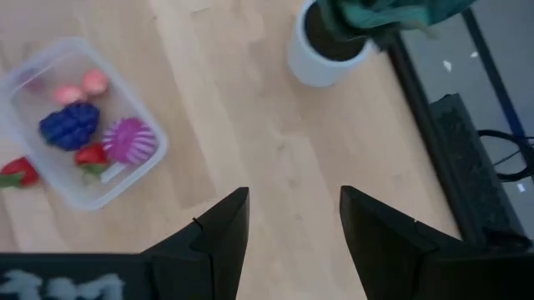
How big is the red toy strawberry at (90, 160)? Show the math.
Real span ~ 3.4 cm
Endpoints: (86, 147), (96, 175)
Span in pixels = sqrt((96 - 86)**2 + (175 - 147)**2) = 30 px
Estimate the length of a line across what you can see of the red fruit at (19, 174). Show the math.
Real span ~ 3.2 cm
Endpoints: (19, 158), (19, 187)
Span in pixels = 187 - 158 = 29 px
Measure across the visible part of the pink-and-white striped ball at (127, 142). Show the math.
Real span ~ 5.3 cm
Endpoints: (107, 153), (151, 131)
Span in pixels = sqrt((151 - 107)**2 + (153 - 131)**2) = 49 px
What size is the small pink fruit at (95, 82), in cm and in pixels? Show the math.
Real span ~ 3.1 cm
Endpoints: (95, 69), (95, 95)
Span in pixels = 95 - 69 = 26 px
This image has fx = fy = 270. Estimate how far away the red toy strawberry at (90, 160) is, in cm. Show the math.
Depth = focal length * real span / span in pixels = 270 * 3.4 / 30 = 30.6 cm
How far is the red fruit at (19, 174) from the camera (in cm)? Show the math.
Depth = focal length * real span / span in pixels = 270 * 3.2 / 29 = 29.8 cm
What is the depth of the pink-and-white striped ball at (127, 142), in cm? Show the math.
Depth = focal length * real span / span in pixels = 270 * 5.3 / 49 = 29.2 cm
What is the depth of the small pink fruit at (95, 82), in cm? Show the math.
Depth = focal length * real span / span in pixels = 270 * 3.1 / 26 = 32.2 cm
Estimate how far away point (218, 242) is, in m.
0.063
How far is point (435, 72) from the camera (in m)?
1.371
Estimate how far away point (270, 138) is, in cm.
36.4
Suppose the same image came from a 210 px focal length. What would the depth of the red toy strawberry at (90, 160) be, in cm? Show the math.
Depth = focal length * real span / span in pixels = 210 * 3.4 / 30 = 23.8 cm
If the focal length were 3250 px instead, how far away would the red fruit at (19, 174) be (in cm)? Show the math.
Depth = focal length * real span / span in pixels = 3250 * 3.2 / 29 = 358.6 cm
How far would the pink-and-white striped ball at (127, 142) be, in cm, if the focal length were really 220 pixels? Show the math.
Depth = focal length * real span / span in pixels = 220 * 5.3 / 49 = 23.8 cm
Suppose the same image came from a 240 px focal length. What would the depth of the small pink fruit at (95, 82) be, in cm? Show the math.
Depth = focal length * real span / span in pixels = 240 * 3.1 / 26 = 28.6 cm
